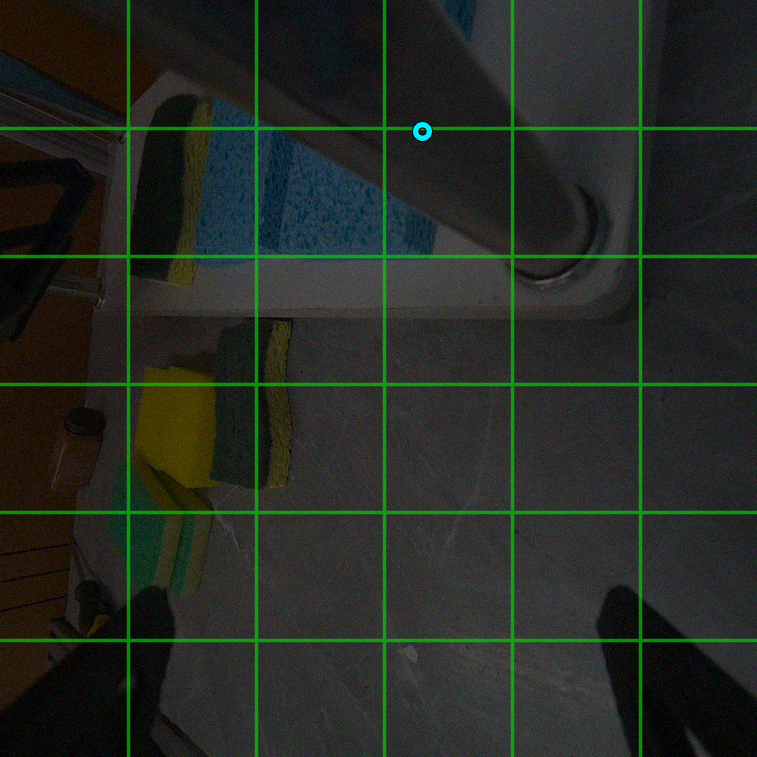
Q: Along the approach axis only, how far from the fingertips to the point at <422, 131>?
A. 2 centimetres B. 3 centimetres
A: A
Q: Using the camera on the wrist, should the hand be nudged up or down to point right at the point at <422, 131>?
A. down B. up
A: B
